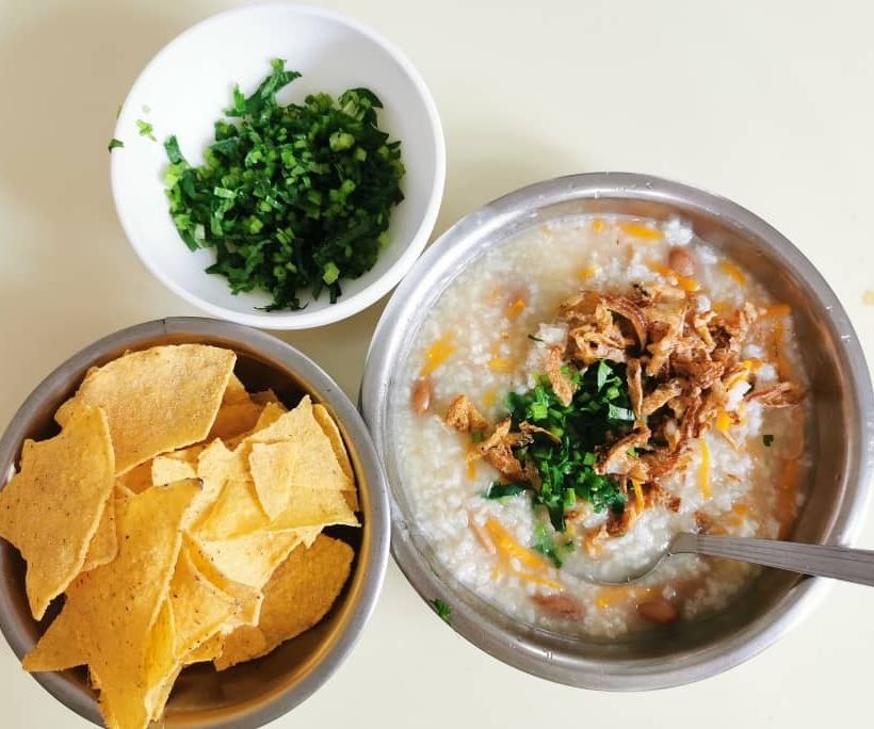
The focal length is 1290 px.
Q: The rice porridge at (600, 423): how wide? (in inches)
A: Around 6.2 in, I'd say.
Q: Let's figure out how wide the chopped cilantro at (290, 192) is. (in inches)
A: 3.4 in or so.
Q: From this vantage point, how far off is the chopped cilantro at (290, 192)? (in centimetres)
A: About 48.0 cm from the camera.
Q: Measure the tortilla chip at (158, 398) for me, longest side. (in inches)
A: Maybe 2.4 in.
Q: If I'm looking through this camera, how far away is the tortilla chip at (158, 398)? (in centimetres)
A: About 44.3 cm.
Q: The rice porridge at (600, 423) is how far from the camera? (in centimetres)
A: 48.8 cm from the camera.
